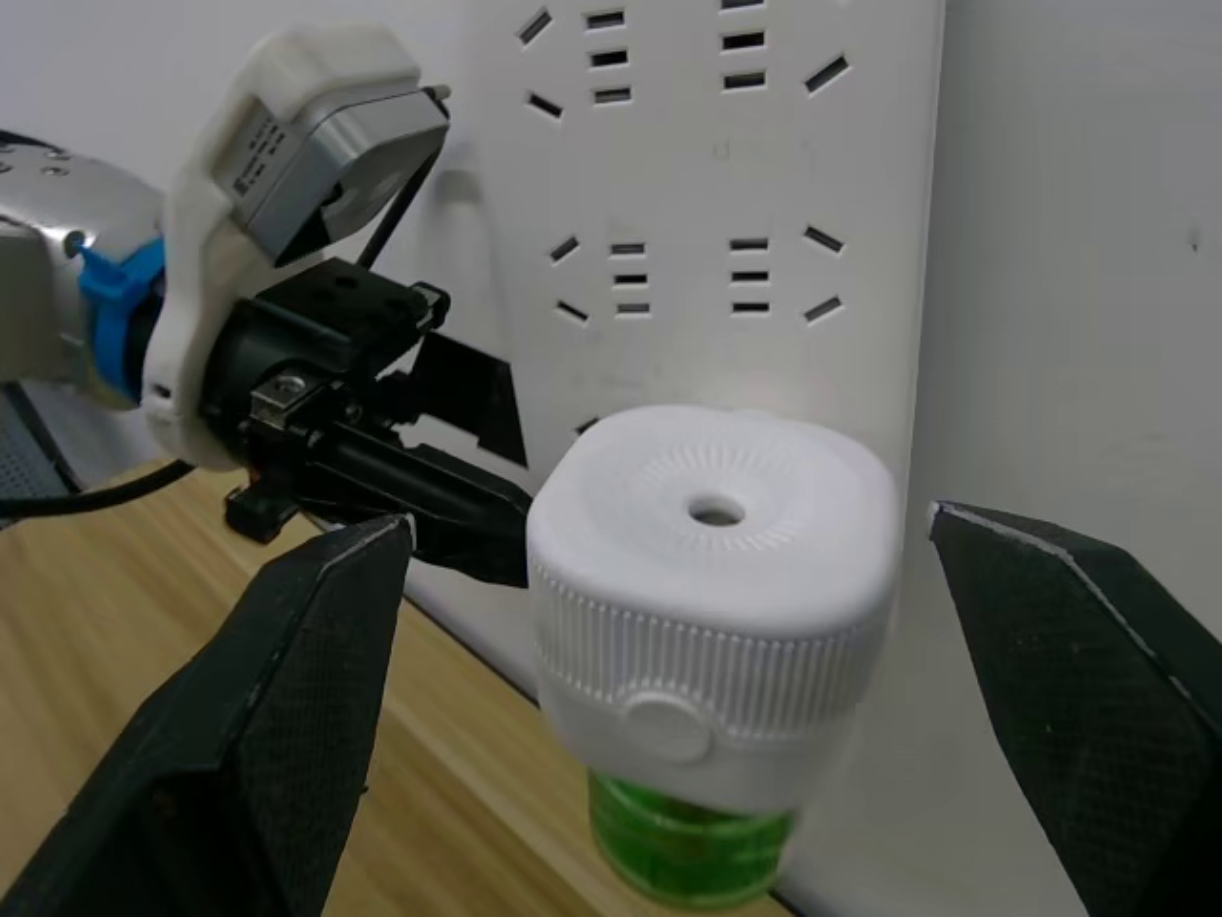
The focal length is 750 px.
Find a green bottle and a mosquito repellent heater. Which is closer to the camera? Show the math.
Green bottle: pixel (688, 853), depth: about 12.5 cm
Mosquito repellent heater: pixel (711, 574), depth: about 10.1 cm
Comparison: 10.1 < 12.5
Closer: mosquito repellent heater
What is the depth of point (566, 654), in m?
0.108
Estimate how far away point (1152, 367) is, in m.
0.143
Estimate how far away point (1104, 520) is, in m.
0.163
